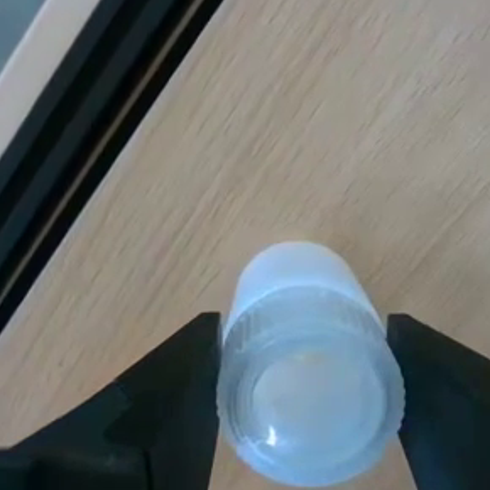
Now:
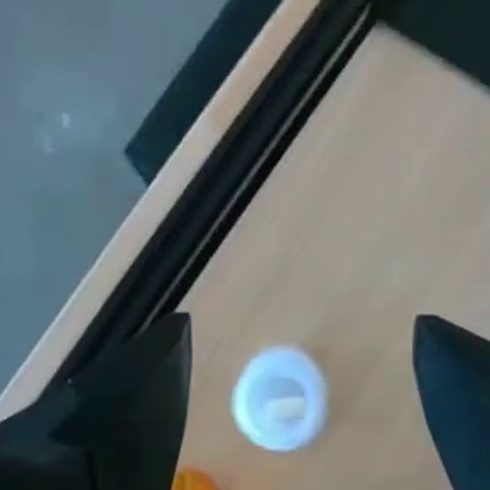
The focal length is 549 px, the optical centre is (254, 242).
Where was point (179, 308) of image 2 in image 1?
[121, 159]
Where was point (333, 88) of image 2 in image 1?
out of view
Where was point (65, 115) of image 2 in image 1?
out of view
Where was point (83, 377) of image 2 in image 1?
on the gripper
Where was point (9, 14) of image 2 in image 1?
out of view
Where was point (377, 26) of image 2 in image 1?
out of view
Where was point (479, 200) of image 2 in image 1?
out of view
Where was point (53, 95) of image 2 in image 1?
out of view
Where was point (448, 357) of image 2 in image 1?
on the gripper
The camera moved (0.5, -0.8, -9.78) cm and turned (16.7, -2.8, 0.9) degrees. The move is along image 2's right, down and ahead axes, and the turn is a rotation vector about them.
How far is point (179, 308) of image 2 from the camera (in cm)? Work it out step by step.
Same point in image 1: (121, 159)
Lens distortion: small
Without the rotation = (121, 159) rotated by (-16.7, 2.8, -0.9) degrees = (149, 322)
Disparity in x = 149 - 179 = -30 px
Pixels from centre = 149 - 254 = -105 px
Depth = (focal length * move right - pixels from centre * move ahead) / disparity = (549 * 0.5 - (-105) * (-9.78)) / (-30) = (274.5 - 1026.9) / (-30) = -752.4 / (-30) = 25.1 cm
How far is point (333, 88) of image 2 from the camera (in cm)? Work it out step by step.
Same point in image 1: out of view, so can't triangulate
Estimated depth ~ 25.9 cm
